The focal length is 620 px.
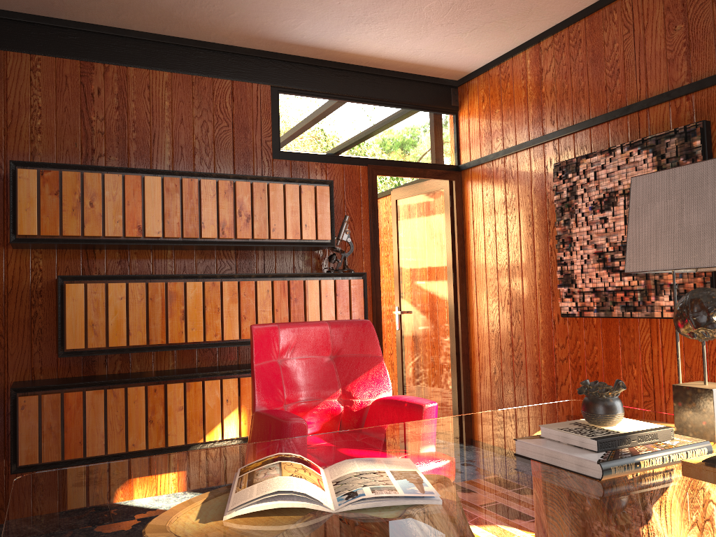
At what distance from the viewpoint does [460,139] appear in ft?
14.5

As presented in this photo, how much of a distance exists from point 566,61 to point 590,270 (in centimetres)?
121

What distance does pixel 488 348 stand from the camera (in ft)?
13.6

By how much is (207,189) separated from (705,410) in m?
2.50

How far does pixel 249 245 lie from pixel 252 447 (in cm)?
178

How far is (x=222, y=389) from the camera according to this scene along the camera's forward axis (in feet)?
10.7

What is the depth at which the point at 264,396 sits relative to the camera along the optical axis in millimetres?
2381

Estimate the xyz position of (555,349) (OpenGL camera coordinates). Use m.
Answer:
(1.14, -0.47, -3.59)

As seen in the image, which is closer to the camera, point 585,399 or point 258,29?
point 585,399

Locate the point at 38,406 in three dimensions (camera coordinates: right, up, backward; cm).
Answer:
(-149, -64, -289)

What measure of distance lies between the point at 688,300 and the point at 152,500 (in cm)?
145

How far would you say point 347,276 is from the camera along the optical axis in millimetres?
3640

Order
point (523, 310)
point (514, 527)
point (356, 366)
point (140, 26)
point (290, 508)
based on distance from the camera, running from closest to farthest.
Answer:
point (514, 527) → point (290, 508) → point (356, 366) → point (140, 26) → point (523, 310)

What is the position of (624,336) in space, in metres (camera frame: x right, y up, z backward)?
(1.36, -0.35, -3.16)

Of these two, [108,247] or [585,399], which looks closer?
[585,399]

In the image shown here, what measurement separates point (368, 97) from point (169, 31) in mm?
1304

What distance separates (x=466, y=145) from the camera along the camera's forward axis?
4342 millimetres

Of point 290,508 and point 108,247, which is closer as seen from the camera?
point 290,508

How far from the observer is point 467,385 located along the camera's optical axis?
4.31m

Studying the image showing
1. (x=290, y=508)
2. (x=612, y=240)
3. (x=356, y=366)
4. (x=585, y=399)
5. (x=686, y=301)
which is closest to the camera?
(x=290, y=508)

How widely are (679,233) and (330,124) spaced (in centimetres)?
271

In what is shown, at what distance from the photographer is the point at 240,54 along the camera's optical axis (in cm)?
372

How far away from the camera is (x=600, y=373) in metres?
3.29
